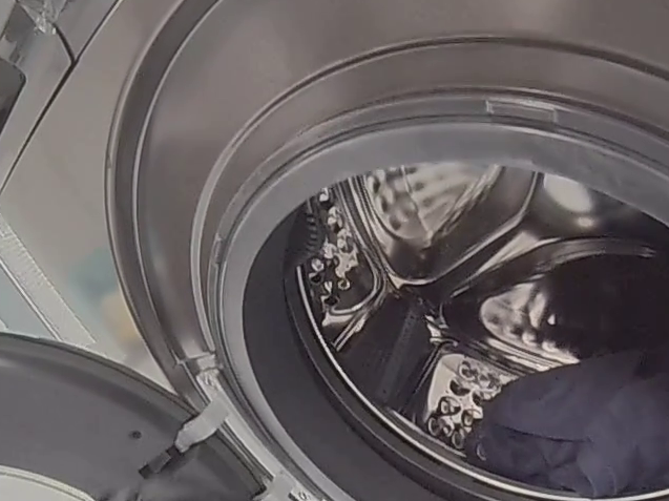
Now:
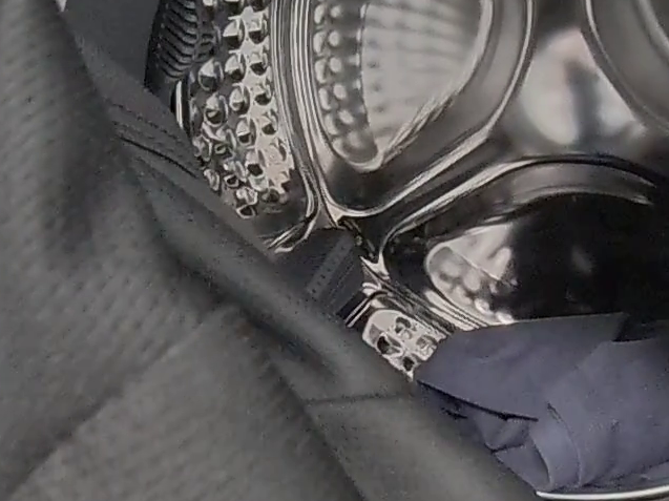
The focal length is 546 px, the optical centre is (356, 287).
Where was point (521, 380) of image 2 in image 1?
[566, 413]
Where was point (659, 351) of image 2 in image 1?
[666, 384]
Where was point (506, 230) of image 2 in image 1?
[545, 283]
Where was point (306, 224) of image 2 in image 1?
[375, 296]
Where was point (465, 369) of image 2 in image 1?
[524, 408]
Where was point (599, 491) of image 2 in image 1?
[630, 493]
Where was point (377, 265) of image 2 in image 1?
[439, 320]
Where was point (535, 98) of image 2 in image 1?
[552, 188]
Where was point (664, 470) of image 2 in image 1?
out of view
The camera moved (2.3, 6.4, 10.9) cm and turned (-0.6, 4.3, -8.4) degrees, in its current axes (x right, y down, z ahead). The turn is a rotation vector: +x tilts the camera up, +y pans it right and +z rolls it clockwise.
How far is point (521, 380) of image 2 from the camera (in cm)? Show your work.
Same point in image 1: (566, 413)
Lens distortion: too large to triangulate
Depth ≈ 32.8 cm
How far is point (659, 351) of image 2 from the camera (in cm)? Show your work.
Same point in image 1: (666, 384)
Lens distortion: too large to triangulate
Depth ≈ 27.7 cm
